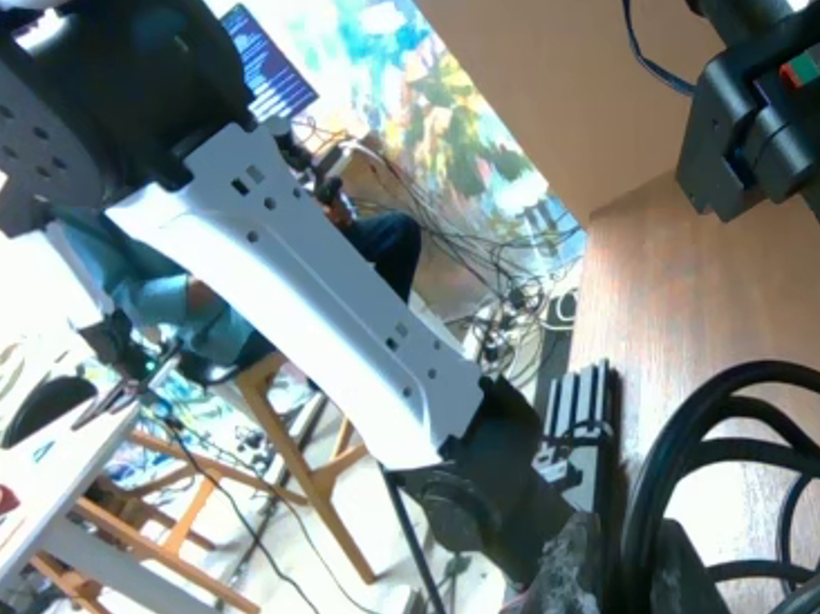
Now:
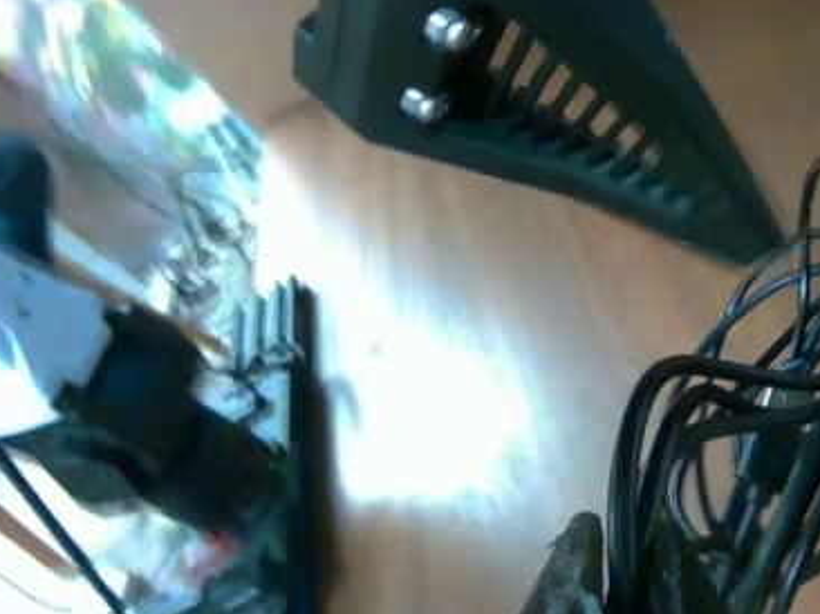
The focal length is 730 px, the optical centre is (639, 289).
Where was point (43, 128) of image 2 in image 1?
[410, 205]
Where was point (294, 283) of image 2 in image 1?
[606, 365]
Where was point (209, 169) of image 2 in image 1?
[521, 244]
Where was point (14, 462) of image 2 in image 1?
[398, 491]
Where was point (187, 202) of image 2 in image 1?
[500, 271]
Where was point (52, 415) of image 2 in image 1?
[437, 460]
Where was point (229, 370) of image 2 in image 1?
[545, 436]
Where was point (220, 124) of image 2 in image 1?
[534, 207]
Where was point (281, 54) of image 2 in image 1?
[617, 160]
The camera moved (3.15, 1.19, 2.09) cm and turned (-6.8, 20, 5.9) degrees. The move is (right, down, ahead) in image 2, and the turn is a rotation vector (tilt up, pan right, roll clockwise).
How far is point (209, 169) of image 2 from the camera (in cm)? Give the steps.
In image 1: (521, 244)
Lens distortion: small
Without the rotation = (521, 244) rotated by (6.8, -20, -5.9) degrees = (218, 172)
Parallax in x = 218 - 209 = 9 px, too small to triangulate
Depth by eye ≈ 233.7 cm
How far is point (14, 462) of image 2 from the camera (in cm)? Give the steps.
In image 1: (398, 491)
Lens distortion: too large to triangulate
Depth by eye ≈ 34.8 cm
